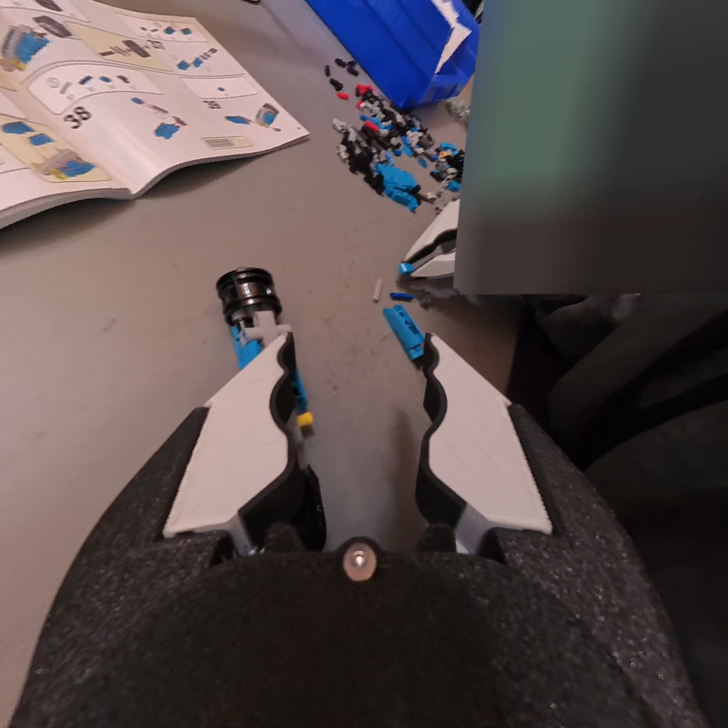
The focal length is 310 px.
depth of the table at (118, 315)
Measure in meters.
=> 0.144 m
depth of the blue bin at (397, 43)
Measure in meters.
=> 0.385 m
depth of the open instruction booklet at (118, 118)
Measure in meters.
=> 0.169 m
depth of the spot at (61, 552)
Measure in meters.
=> 0.105 m
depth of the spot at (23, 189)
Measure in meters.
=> 0.128 m
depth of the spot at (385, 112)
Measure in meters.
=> 0.394 m
